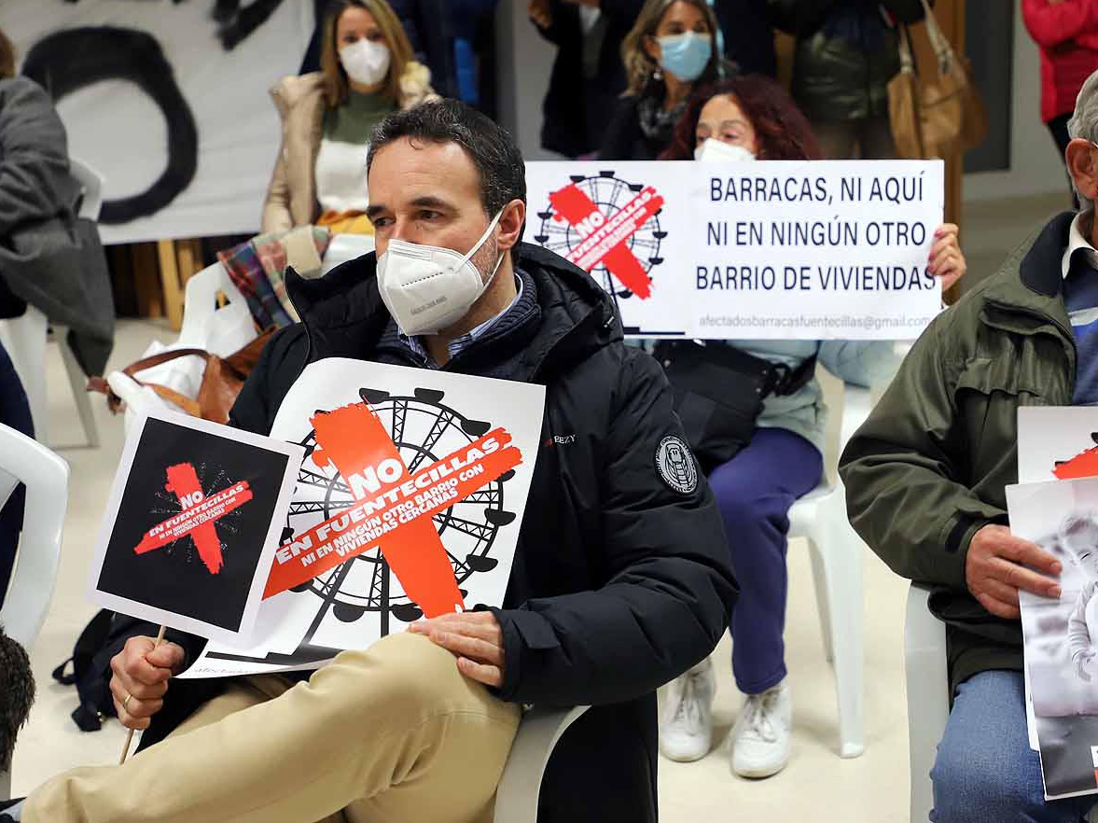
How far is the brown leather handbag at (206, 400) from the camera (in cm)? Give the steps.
Edge pixels: (91, 381), (262, 350)
Actual span ≈ 35.5 cm
Span in the image = √((262 - 91)² + (381 - 350)²) = 174 px
Focal length ≈ 1560 px
Distance from the camera = focal length · actual span / span in the image = 1560 · 35.5 / 174 = 318.3 cm
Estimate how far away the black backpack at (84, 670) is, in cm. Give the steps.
Edge pixels: (99, 610), (98, 730)
Actual span ≈ 25.1 cm
Span in the image = √((99 - 98)² + (730 - 610)²) = 120 px
Distance from the camera = focal length · actual span / span in the image = 1560 · 25.1 / 120 = 326.3 cm
